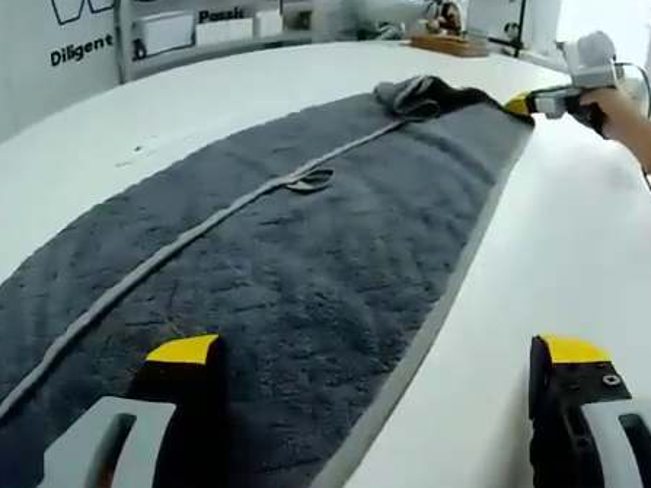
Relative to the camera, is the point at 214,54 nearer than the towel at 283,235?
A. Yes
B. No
B.
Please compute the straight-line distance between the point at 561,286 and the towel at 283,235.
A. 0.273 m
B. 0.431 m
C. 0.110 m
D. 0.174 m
D.
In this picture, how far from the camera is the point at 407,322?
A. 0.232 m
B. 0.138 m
B.
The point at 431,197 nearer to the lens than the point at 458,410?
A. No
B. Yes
A.
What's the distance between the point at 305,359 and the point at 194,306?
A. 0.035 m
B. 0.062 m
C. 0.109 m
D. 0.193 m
B.
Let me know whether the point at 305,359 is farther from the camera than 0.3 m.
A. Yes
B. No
B.
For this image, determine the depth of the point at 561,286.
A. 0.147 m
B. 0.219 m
A.
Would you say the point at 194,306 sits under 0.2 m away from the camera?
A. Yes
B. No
A.
